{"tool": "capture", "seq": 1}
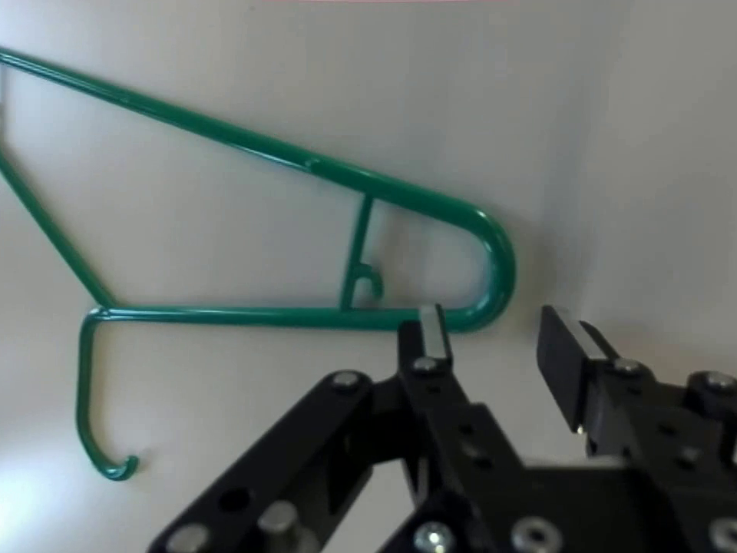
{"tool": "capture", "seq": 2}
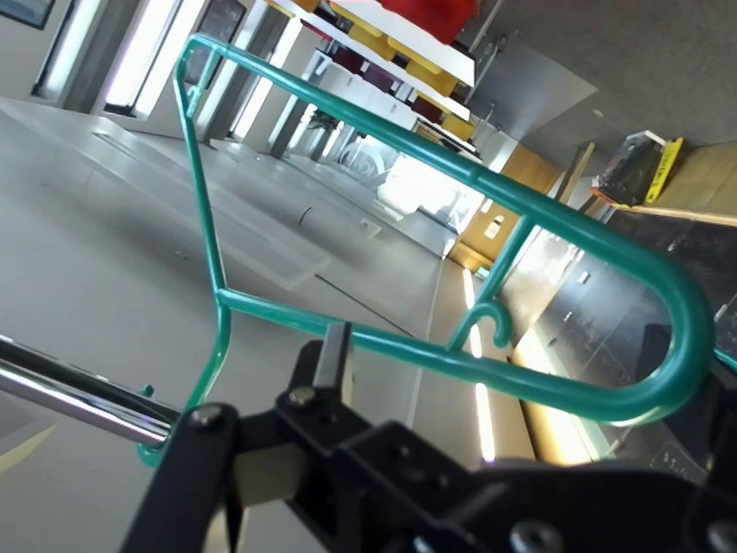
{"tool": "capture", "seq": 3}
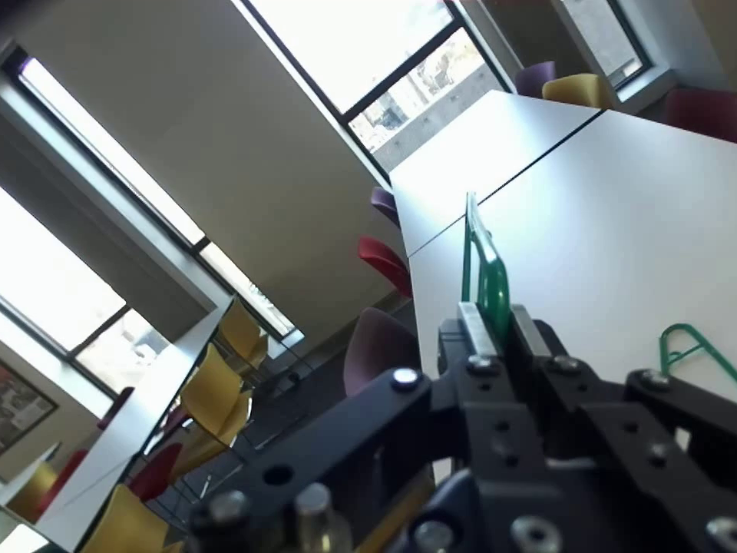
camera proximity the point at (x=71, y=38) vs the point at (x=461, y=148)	The point at (x=461, y=148).
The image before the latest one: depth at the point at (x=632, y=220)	4897 millimetres.
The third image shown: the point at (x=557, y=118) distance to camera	1767 millimetres.
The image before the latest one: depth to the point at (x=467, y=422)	3822 millimetres.
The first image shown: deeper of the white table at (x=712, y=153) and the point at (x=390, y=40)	The point at (x=390, y=40).
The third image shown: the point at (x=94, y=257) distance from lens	3618 millimetres.
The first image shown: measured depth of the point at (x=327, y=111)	210 millimetres.
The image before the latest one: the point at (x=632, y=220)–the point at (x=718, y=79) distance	1895 millimetres.
